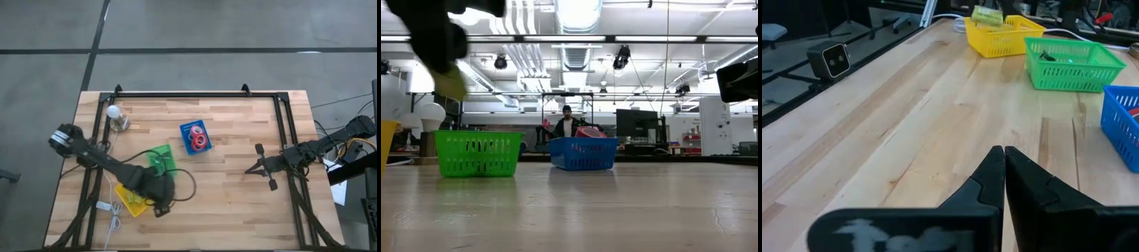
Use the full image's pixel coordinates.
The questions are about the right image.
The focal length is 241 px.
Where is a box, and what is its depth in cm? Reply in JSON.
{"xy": [987, 16], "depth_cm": 49.3}
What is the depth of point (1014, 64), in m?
0.482
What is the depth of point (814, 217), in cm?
20.3
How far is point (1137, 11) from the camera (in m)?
3.486
